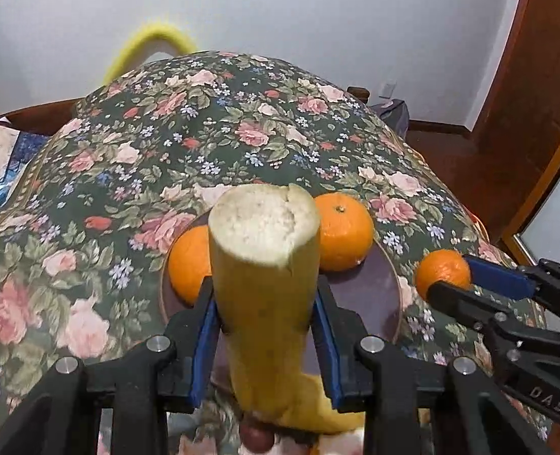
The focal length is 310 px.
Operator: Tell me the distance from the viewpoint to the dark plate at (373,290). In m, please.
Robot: Somewhere near 0.260 m.
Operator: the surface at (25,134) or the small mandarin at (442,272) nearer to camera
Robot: The closer one is the small mandarin at (442,272).
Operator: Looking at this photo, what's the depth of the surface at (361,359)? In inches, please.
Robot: 3.0 in or so.
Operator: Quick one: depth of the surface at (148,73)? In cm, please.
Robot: About 52.1 cm from the camera.
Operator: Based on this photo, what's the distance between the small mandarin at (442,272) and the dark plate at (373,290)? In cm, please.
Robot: roughly 10.1 cm
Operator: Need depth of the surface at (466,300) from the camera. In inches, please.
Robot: It's about 5.7 in away.
